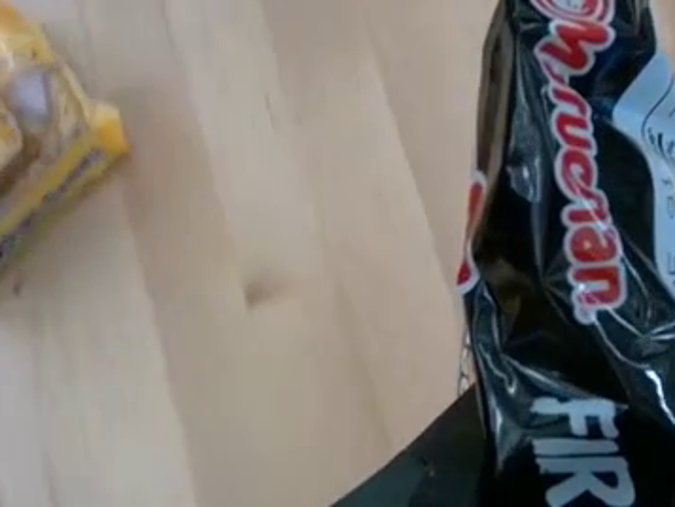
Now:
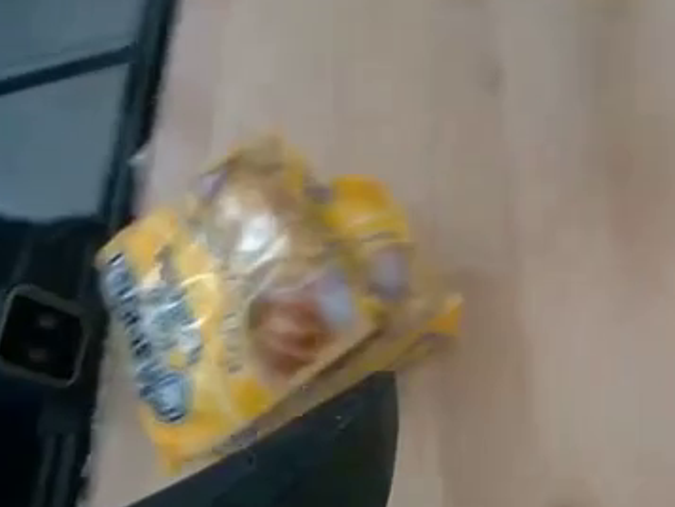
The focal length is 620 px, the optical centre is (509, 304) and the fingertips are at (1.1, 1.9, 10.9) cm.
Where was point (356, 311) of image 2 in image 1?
out of view
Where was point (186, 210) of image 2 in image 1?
out of view
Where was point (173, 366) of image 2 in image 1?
out of view
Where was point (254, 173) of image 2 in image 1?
out of view
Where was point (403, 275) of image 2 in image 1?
[51, 94]
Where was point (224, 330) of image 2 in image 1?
out of view
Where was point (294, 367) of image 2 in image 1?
out of view
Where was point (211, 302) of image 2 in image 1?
out of view
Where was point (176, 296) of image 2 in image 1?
out of view
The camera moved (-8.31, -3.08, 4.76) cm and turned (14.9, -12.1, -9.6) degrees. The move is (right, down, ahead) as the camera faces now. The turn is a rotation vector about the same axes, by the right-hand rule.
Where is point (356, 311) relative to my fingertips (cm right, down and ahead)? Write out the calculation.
In image 1: out of view, so can't triangulate
Depth by eye ≈ 25.2 cm
Right of the camera = (x - centre x) * depth / focal length = (356 - 509) * 25.2 / 620 = -6.2 cm
Down from the camera = (y - centre y) * depth / focal length = (311 - 304) * 25.2 / 620 = 0.3 cm
From the fingertips = (right, down, depth) - fingertips = (-6.2, 0.3, 25.2) - (1.1, 1.9, 10.9) = (-7.3, -1.6, 14.3) cm
Between the fingers? no
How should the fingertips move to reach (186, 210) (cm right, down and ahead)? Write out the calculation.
In image 1: out of view, so can't triangulate
Depth by eye ≈ 28.9 cm
Right of the camera = (x - centre x) * depth / focal length = (186 - 509) * 28.9 / 620 = -15.1 cm
Down from the camera = (y - centre y) * depth / focal length = (210 - 304) * 28.9 / 620 = -4.4 cm
From the fingertips = (right, down, depth) - fingertips = (-15.1, -4.4, 28.9) - (1.1, 1.9, 10.9) = (-16.2, -6.3, 18.0) cm
Between the fingers? no
